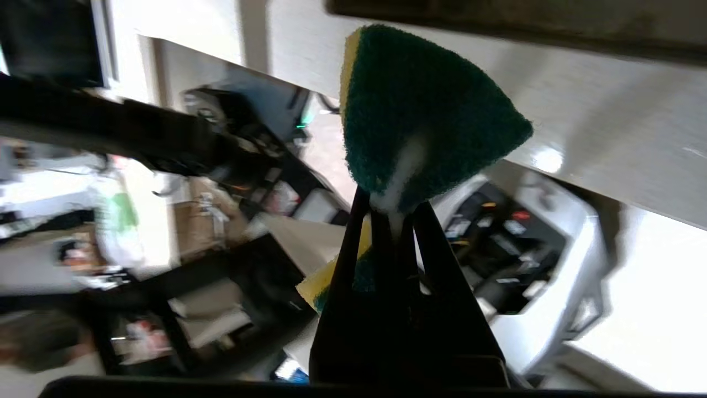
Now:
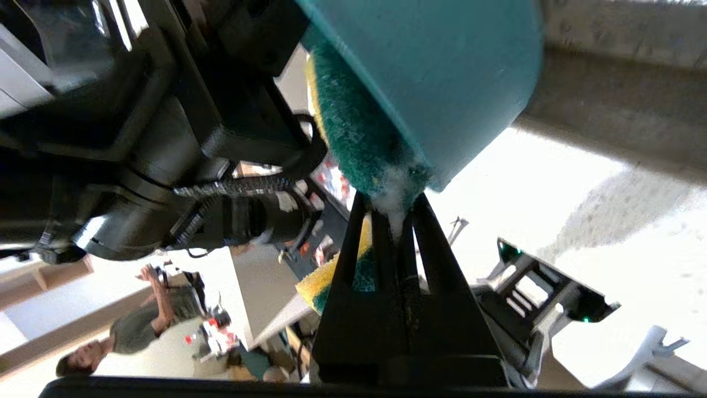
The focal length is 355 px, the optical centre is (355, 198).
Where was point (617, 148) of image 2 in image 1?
[502, 36]
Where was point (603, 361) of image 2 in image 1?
[526, 350]
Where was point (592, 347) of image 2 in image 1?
[517, 338]
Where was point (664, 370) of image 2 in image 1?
[577, 367]
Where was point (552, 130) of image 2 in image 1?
[462, 32]
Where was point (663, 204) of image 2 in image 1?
[529, 69]
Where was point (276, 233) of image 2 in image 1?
[236, 170]
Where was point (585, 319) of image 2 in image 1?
[511, 312]
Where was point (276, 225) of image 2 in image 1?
[237, 162]
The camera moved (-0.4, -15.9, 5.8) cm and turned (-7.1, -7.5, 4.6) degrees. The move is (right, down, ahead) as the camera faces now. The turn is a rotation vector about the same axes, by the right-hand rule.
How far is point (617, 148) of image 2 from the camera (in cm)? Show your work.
In image 1: (502, 36)
Lens distortion: small
Without the rotation = (502, 36) rotated by (7.1, 7.5, -4.6) degrees = (556, -50)
Parallax in y = -50 − 148 = -198 px
Pixels from centre = -50 − 198 = -248 px
Depth = (focal length × move down − pixels from centre × move ahead) / parallax = (355 × (-15.9) − (-248) × 5.8) / (-198) = (-5644.5 − (-1438.4)) / (-198) = -4206.1 / (-198) = 21.2 cm
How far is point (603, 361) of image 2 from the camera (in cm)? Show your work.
In image 1: (526, 350)
Lens distortion: small
Without the rotation = (526, 350) rotated by (7.1, 7.5, -4.6) degrees = (589, 293)
Parallax in y = 293 − 361 = -68 px
Pixels from centre = 293 − 198 = 95 px
Depth = (focal length × move down − pixels from centre × move ahead) / parallax = (355 × (-15.9) − 95 × 5.8) / (-68) = (-5644.5 − 551) / (-68) = -6195.5 / (-68) = 91.1 cm
